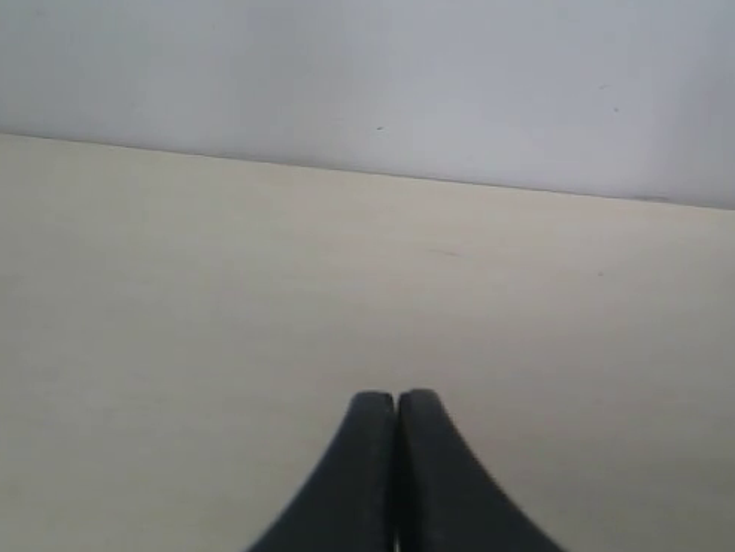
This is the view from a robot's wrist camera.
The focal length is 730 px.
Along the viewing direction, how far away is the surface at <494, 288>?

51.3 cm.

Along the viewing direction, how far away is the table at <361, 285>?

50.9 cm.

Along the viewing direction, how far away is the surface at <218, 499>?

34.8 cm.

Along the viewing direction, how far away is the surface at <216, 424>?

38.8 cm.

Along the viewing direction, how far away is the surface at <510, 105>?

62.2 cm.

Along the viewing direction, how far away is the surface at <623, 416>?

40.7 cm.

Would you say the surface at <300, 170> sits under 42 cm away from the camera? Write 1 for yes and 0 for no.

0

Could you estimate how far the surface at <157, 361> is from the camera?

42.9 cm.

